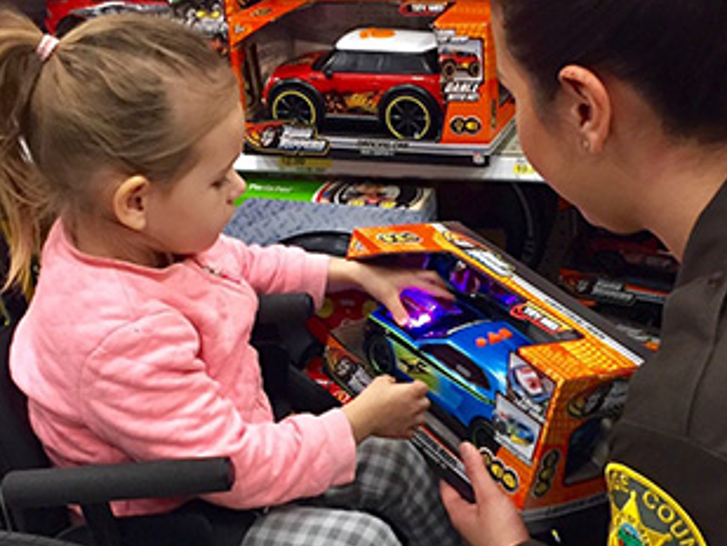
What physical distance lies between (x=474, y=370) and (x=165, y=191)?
407 mm

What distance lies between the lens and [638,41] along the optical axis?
0.85 meters

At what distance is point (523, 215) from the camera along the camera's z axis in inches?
76.6

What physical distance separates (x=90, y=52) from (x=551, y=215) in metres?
1.04

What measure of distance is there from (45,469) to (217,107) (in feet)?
1.36

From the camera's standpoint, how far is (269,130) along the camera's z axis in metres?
1.77

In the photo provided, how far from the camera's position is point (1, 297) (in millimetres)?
1444

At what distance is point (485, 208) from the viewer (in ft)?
6.96

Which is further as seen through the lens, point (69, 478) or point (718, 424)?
point (69, 478)

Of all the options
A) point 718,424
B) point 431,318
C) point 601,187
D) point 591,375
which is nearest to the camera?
point 718,424

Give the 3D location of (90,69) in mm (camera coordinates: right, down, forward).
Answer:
(-278, -207, 1201)

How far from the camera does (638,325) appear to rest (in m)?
1.81

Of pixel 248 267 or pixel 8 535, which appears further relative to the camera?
pixel 248 267

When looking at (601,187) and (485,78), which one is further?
(485,78)

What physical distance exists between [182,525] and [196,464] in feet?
0.40

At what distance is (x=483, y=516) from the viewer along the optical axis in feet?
4.03

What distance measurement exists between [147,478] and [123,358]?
13 cm

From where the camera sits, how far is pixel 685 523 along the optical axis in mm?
822

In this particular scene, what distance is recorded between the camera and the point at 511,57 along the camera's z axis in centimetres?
95

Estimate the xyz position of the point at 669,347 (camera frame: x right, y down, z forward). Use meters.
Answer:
(0.24, 0.06, 0.87)

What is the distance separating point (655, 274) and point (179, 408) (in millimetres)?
929

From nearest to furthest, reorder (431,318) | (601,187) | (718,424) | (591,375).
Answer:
(718,424)
(601,187)
(591,375)
(431,318)

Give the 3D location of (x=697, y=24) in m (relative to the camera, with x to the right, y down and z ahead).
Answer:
(0.24, -0.18, 0.84)
